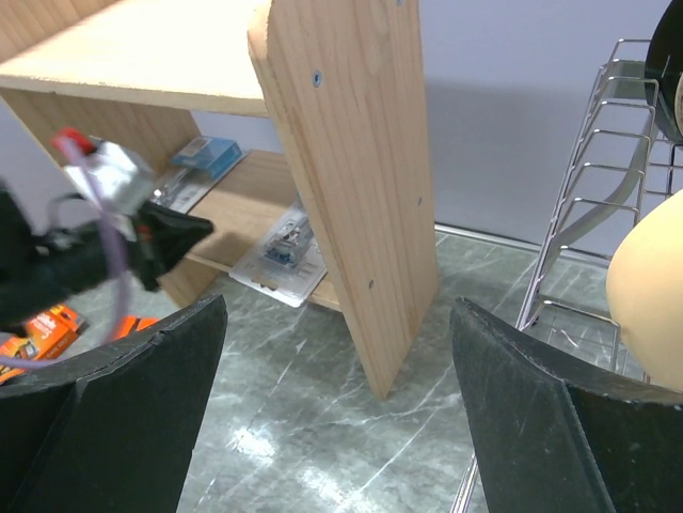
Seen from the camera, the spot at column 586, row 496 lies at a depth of 2.6 inches.
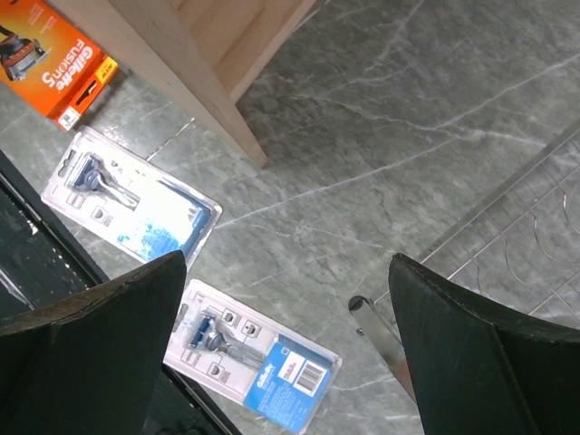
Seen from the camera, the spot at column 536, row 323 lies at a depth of 3.0 inches.
